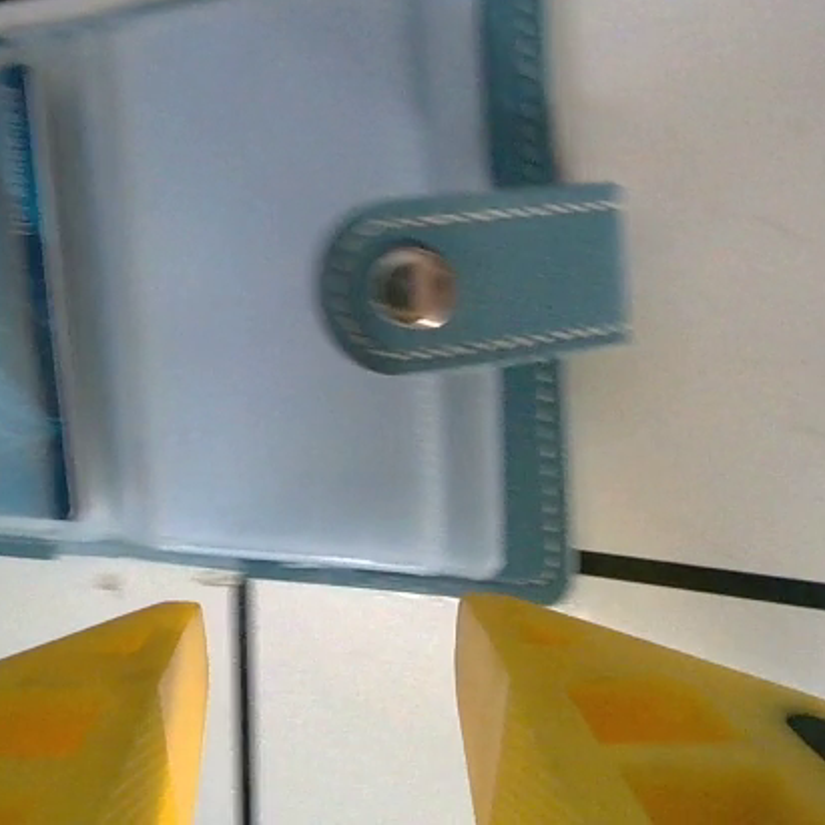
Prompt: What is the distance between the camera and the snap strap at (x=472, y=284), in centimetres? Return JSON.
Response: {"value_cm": 9.9}

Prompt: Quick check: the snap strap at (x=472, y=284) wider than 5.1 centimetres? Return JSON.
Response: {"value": false}

